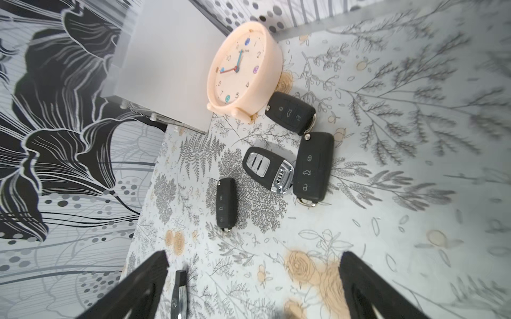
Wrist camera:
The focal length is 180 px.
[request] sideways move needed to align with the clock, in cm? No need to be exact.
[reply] Close to 2 cm to the left.
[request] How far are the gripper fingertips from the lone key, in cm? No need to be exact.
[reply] 15 cm.
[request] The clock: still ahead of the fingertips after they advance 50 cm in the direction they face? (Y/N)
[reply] N
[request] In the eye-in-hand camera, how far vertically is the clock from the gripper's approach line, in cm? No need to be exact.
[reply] 8 cm up.
